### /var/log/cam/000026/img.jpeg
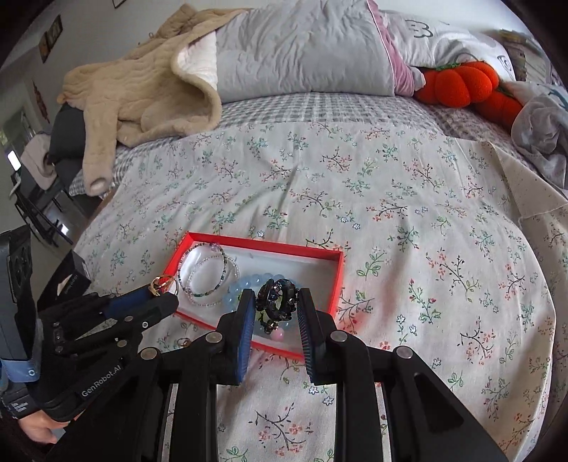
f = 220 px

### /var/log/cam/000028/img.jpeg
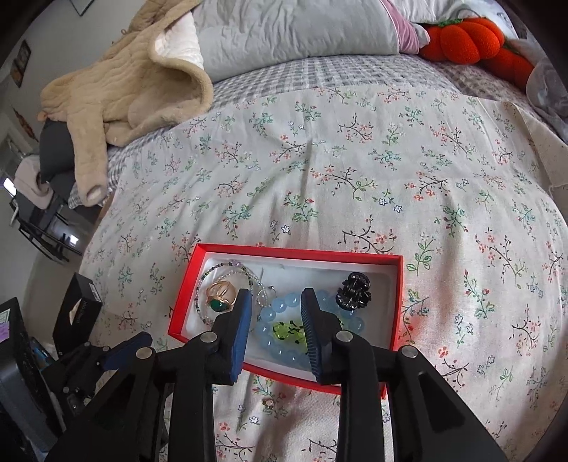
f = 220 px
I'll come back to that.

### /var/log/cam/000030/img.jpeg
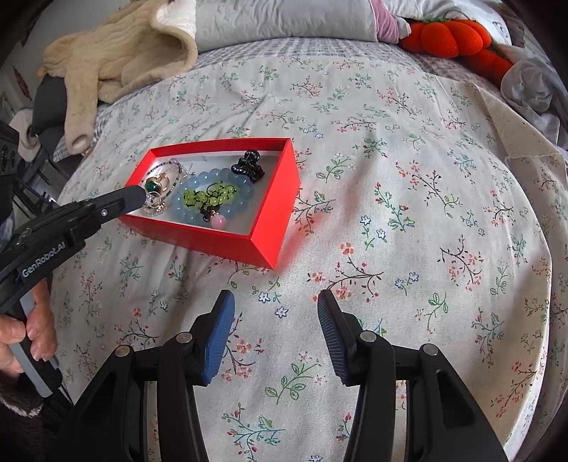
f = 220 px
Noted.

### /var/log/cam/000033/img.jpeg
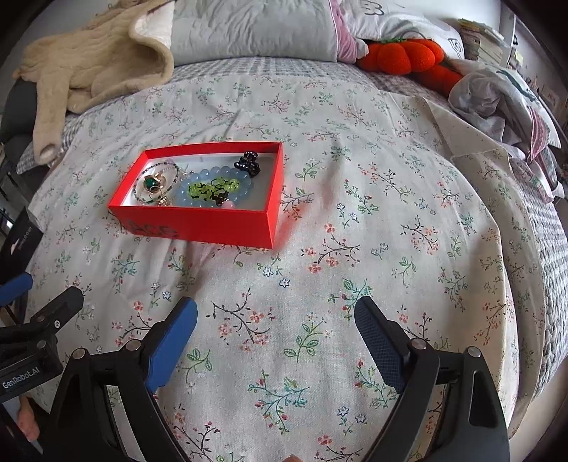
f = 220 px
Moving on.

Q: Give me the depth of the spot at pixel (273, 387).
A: 14.0 centimetres
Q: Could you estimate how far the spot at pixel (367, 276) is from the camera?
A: 19.4 centimetres
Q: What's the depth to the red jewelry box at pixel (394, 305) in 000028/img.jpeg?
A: 12.5 centimetres
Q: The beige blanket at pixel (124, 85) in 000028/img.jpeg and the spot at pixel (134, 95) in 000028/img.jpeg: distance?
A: 8.4 centimetres
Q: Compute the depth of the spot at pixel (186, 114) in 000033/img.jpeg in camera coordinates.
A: 39.0 centimetres
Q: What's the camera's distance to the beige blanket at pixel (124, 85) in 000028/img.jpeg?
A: 55.4 centimetres
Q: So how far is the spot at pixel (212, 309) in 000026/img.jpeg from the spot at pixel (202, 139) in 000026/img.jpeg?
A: 41.5 centimetres
